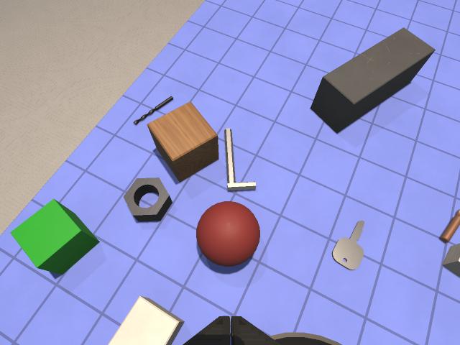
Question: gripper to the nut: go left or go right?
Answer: Relative to my fingers, the nut is on my left.

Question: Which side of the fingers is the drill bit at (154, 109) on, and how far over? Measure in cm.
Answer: Laterally, the drill bit at (154, 109) lies away from the gripper tips by 8.5 cm to the left.

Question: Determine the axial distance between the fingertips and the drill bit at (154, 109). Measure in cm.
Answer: Along where the gripper points, the separation between its tips and the drill bit at (154, 109) is 19.9 cm.

